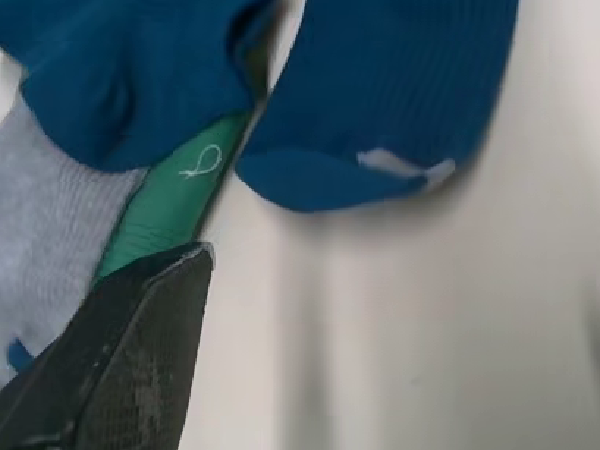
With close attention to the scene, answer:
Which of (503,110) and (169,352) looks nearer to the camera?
(169,352)

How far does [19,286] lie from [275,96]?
11.5cm

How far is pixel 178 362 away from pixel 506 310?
85 millimetres

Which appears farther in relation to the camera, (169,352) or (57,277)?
(57,277)

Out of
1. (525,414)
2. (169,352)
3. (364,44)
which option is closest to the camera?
(169,352)

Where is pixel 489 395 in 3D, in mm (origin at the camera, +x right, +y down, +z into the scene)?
(44, 40, 133)

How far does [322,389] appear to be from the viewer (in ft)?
0.52

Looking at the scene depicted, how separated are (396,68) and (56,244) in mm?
130

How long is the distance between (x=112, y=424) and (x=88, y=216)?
14.8cm

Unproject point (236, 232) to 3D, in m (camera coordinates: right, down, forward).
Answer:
(-0.021, 0.002, 0.194)

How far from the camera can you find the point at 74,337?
0.224 ft

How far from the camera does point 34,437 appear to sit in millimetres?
58

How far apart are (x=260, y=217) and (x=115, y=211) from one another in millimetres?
48

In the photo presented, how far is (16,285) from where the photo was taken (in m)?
0.22

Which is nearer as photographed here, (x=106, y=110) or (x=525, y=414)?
(x=525, y=414)

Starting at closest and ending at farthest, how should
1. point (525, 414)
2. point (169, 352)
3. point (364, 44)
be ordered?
point (169, 352), point (525, 414), point (364, 44)

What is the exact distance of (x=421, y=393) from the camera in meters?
0.14

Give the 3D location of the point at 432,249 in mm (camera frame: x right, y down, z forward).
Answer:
(35, 7, 153)

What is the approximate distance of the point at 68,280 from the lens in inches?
8.02

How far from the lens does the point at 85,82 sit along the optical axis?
20.2 cm

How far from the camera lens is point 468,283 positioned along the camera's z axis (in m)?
0.14

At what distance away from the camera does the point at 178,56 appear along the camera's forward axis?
0.637 ft

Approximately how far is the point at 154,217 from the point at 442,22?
11.1cm
